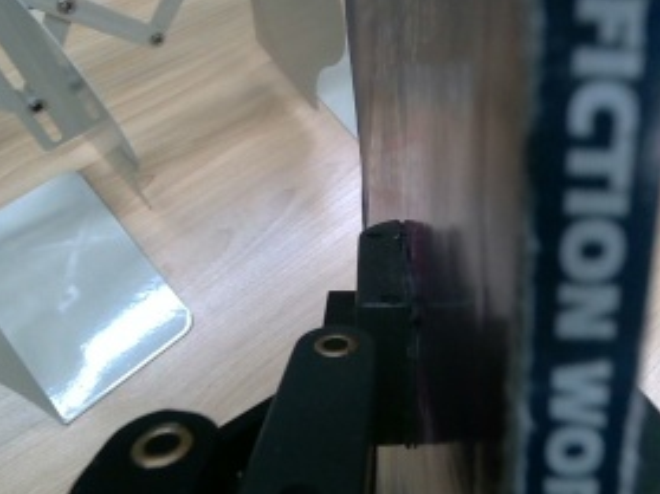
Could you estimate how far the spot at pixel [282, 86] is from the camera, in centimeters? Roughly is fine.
Its depth is about 38 centimeters.

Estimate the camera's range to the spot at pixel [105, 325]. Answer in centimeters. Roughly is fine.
Looks like 30 centimeters.

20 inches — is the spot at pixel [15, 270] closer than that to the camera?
Yep.

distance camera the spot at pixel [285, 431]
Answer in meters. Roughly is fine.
About 0.06 meters.

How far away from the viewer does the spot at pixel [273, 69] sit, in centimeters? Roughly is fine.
38 centimeters, roughly.

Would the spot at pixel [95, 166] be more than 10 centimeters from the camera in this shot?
Yep.

